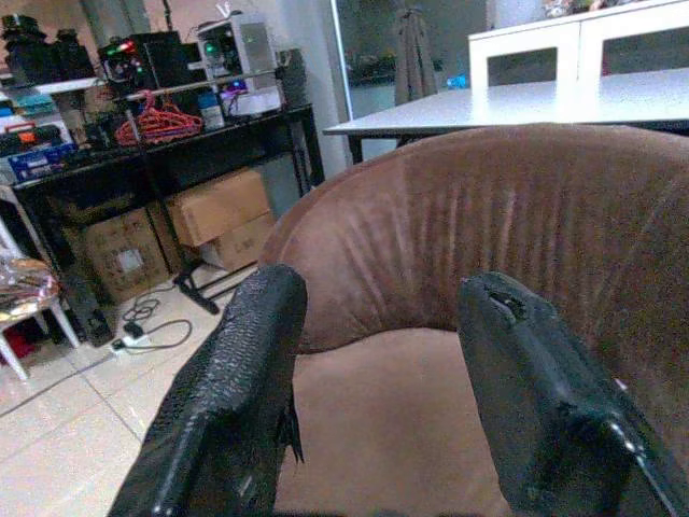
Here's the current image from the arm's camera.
Operator: Please tell me whether the point at [616, 130] or the point at [356, 268] is farther from the camera. Answer in a sentence.
Robot: My answer is the point at [356, 268].
Operator: How far would I have to move to get from the point at [575, 35] to the point at [398, 163] in a straight line in cm? Answer in a sentence.
Robot: It's about 83.0 centimetres.
Operator: Can you estimate how far the point at [356, 268] is from the point at [616, 130] in cm? Tell me briefly.
Robot: Roughly 48.9 centimetres.
Operator: What depth does the camera see the point at [398, 163] at in cm? Tell me briefly.
Robot: 86.1 centimetres, roughly.
Operator: Depth reading at the point at [283, 299] in cm? Tell me briefly.
Robot: Depth: 8.0 centimetres.
Operator: The point at [575, 35]: less than 83 centimetres from camera? Return a boolean.
Robot: false
